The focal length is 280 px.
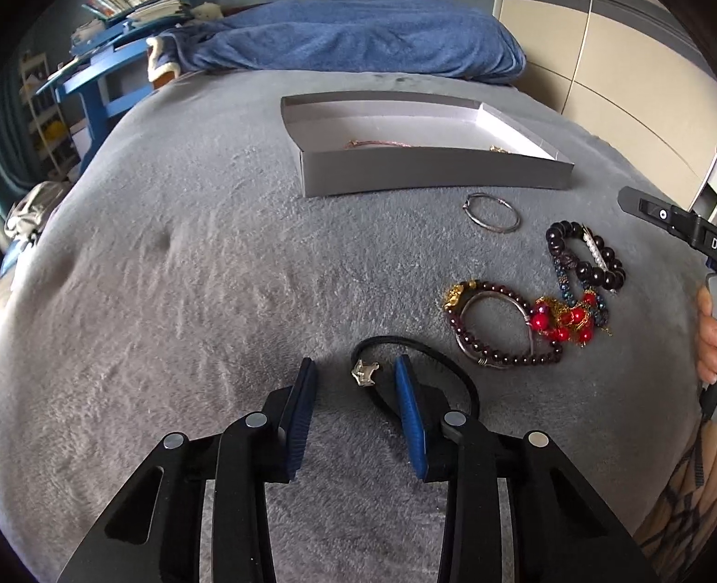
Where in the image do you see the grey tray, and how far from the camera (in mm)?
(431,175), 200 mm

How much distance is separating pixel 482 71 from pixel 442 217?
101.4 centimetres

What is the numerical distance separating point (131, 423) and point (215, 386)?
0.050 metres

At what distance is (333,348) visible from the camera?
12.3 centimetres

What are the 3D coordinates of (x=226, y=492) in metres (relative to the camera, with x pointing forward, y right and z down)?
(0.044, -0.028, 0.043)

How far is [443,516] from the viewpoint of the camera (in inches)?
3.06

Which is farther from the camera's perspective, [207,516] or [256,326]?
[256,326]

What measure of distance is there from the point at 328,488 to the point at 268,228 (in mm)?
151

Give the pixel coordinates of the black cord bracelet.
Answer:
[449, 361]

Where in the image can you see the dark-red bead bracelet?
[495,357]

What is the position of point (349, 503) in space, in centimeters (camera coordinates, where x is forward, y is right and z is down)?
(8.1, -0.3, 7.6)

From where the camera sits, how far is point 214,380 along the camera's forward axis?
10.8 centimetres

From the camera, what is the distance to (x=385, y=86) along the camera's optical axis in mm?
470

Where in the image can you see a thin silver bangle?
(492, 212)

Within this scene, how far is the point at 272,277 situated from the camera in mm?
147

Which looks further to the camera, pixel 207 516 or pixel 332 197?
pixel 332 197

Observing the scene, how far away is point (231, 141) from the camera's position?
0.264 metres

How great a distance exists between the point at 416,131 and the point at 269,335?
28.9 cm

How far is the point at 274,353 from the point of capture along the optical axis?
0.120 metres

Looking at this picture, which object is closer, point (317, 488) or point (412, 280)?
point (317, 488)

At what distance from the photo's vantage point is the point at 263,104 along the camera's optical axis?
0.370m

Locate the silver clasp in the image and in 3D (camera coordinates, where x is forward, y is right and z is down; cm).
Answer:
(365, 373), at (11.4, 0.3, 3.4)
